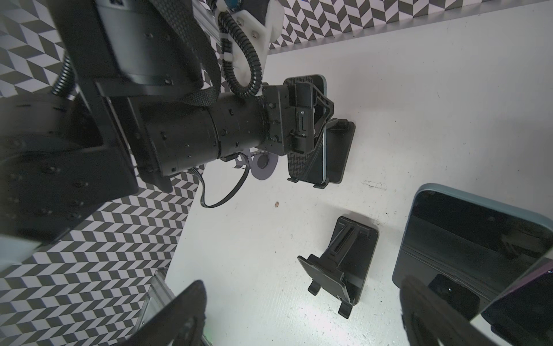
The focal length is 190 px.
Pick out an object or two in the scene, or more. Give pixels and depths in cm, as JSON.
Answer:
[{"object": "black phone stand", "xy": [341, 149], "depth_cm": 35.8}]

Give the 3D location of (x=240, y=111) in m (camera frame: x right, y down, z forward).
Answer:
(-0.051, -0.063, 0.181)

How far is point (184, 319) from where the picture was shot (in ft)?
0.239

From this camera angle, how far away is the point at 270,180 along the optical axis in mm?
441

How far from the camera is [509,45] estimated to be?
26.9 centimetres

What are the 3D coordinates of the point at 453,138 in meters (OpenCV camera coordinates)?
(0.227, -0.060, 0.277)

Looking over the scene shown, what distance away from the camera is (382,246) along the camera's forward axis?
292 millimetres

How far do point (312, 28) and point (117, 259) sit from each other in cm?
74.7

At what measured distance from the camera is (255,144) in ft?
0.680

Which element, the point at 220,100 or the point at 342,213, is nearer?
the point at 220,100

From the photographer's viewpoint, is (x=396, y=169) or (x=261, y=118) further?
(x=396, y=169)

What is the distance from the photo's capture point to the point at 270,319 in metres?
0.361

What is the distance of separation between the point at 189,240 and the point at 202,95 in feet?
1.706

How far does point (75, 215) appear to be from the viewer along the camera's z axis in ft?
0.381

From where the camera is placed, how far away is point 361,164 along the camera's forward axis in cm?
33.9

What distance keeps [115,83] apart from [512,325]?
35.2 centimetres

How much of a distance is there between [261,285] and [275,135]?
310 mm

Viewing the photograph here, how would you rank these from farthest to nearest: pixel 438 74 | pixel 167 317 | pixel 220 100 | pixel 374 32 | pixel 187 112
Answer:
1. pixel 374 32
2. pixel 438 74
3. pixel 220 100
4. pixel 187 112
5. pixel 167 317
